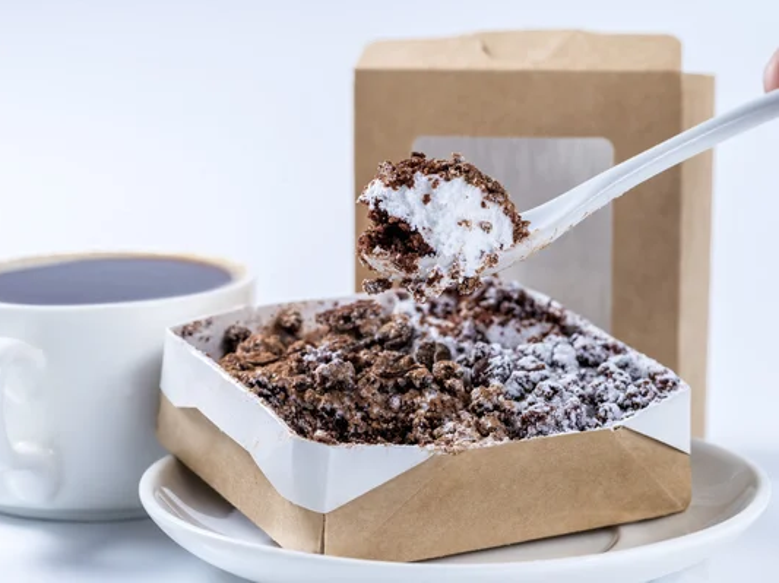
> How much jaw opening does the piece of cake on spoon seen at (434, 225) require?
4.3 cm
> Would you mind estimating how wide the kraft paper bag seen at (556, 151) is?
12.4 cm
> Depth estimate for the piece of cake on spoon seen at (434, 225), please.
53.7 cm
